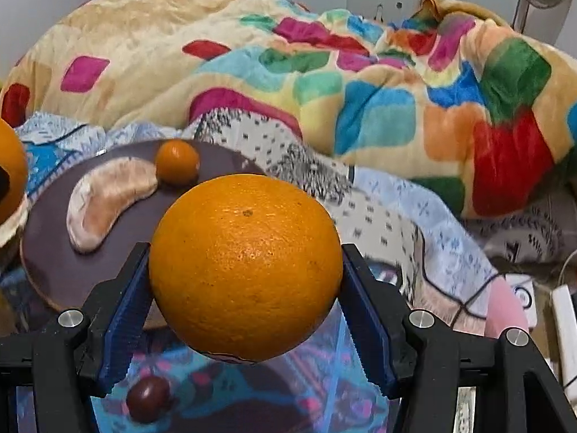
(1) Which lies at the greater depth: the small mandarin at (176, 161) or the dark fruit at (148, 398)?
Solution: The small mandarin lies farther out.
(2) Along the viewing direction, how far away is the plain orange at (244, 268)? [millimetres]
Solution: The camera is 87 millimetres from the plain orange at (244, 268).
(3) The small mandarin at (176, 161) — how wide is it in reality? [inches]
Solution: It's about 1.5 inches across.
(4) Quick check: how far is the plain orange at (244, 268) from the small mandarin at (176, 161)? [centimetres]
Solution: Around 19.7 centimetres.
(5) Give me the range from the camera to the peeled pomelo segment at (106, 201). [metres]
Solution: I'd say 0.250 metres.
